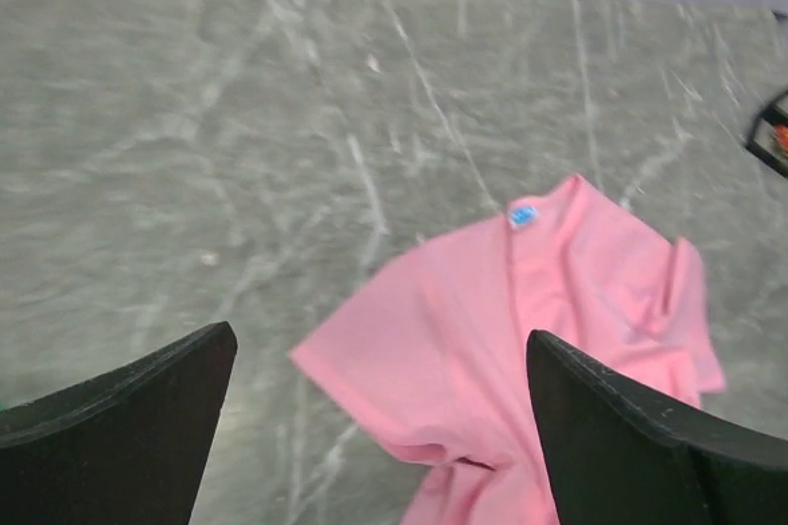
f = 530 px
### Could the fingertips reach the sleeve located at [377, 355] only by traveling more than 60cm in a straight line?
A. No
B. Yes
A.

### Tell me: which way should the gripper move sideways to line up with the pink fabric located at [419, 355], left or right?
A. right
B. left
A.

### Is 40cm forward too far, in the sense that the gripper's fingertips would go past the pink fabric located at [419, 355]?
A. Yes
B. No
A.

